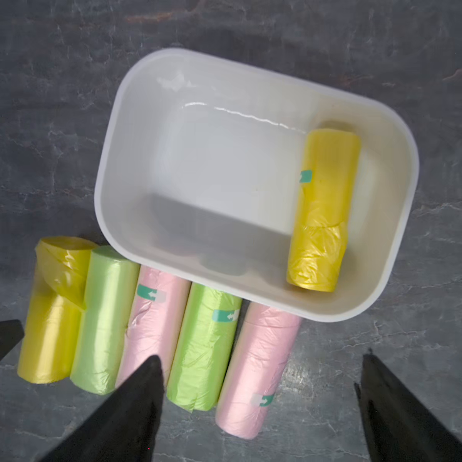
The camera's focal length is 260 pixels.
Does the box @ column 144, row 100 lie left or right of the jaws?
left
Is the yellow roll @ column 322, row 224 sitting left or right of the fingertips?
right
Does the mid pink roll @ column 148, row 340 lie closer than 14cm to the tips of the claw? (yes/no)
no
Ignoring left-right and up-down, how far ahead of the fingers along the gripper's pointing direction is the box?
19.5cm
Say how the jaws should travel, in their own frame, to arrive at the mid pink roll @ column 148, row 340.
left by 10.3cm / down by 10.8cm / forward by 10.8cm
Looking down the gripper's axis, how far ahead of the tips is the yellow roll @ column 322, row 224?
13.3cm
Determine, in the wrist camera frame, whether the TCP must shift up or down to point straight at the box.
up
